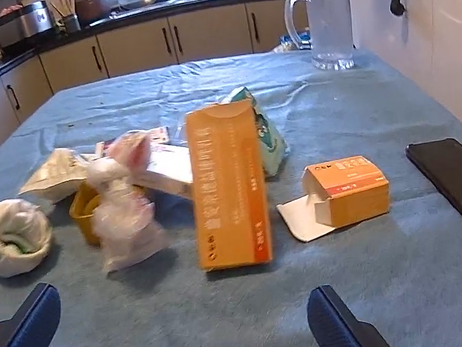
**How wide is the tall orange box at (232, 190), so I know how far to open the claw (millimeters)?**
Approx. 48 mm.

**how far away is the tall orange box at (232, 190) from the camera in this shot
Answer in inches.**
Approx. 8.2 in.

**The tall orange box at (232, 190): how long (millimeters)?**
Approx. 107 mm.

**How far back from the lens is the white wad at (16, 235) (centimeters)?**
Approx. 24.3 cm.

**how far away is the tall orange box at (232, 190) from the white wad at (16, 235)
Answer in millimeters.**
Approx. 175 mm.

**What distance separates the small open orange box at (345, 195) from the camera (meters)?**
Approx. 0.217 m.

